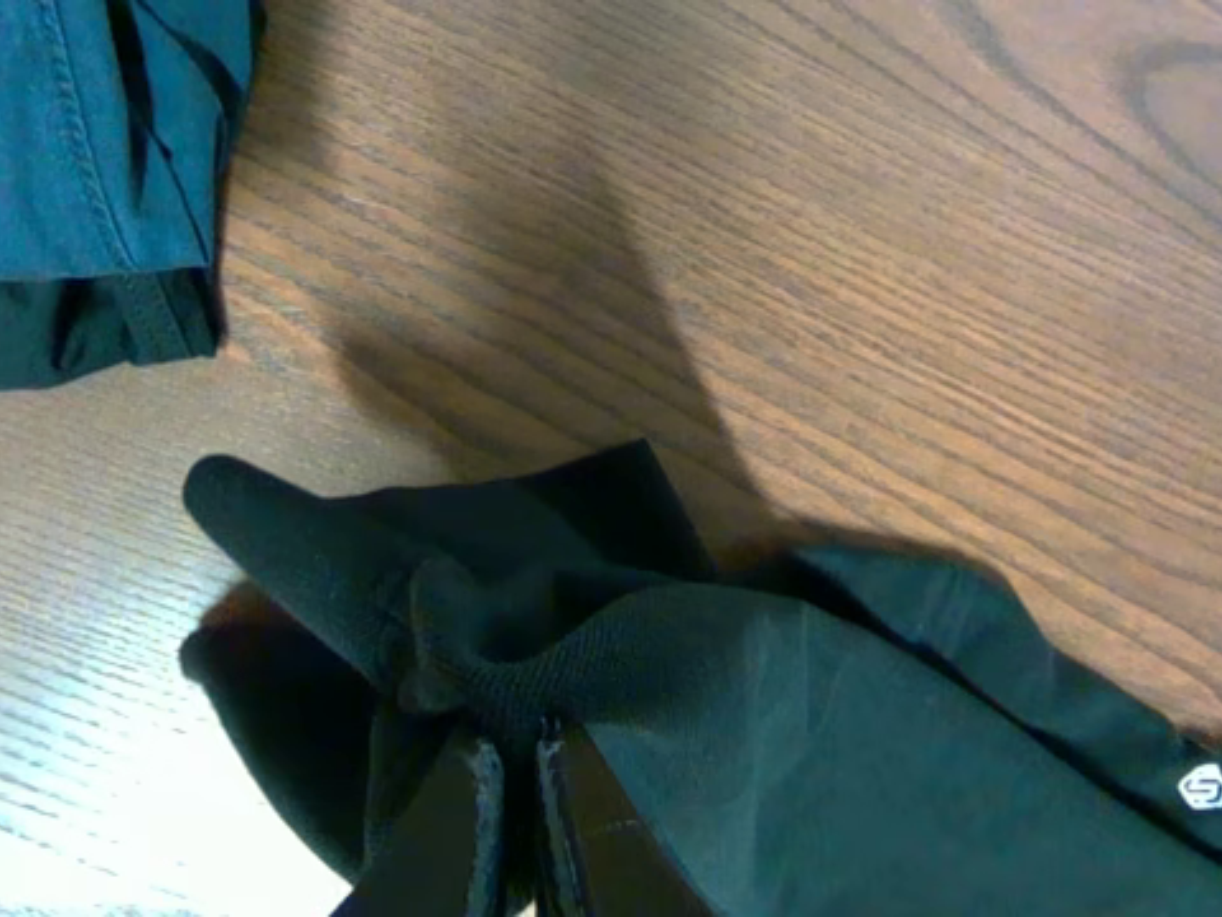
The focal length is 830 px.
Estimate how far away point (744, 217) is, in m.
0.320
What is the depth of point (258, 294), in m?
0.289
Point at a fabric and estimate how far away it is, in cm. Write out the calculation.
Pixel: (838, 717)
Endpoints: (186, 672), (1113, 686)
Size in the image = sqrt((1113 - 186)^2 + (686 - 672)^2) = 927 px
Actual size ≈ 36.0 cm
Distance = focal length * actual size / size in the image = 830 * 36.0 / 927 = 32.2 cm
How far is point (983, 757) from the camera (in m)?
0.321
